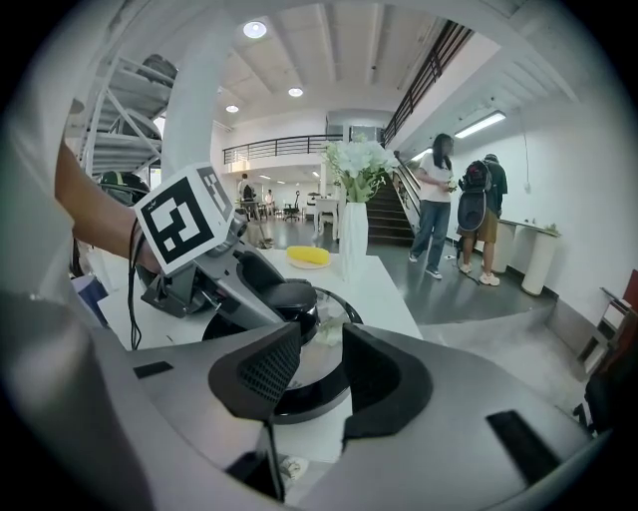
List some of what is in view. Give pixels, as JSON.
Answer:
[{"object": "lid", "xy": [330, 309]}]

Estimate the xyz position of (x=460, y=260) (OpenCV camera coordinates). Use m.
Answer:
(2.235, 0.192, 1.905)

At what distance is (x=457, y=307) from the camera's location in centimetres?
102.8

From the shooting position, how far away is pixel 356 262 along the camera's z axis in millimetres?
381

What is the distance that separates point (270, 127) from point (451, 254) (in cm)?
746.8

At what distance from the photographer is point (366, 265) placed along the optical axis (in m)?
0.521

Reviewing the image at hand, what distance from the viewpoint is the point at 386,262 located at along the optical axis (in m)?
1.963

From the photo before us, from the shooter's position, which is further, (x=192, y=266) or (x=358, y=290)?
(x=358, y=290)

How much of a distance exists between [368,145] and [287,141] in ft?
22.545

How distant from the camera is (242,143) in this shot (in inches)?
209.85

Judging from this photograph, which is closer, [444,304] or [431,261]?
[444,304]

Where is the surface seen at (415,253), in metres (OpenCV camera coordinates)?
(1.369, 0.057, 1.977)

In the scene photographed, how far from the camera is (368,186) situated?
312mm

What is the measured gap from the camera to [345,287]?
0.386 m

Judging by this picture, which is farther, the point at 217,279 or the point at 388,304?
the point at 388,304

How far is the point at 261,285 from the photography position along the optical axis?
201 millimetres

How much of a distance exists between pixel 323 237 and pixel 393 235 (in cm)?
139.9

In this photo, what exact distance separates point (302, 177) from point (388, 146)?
3.474 metres
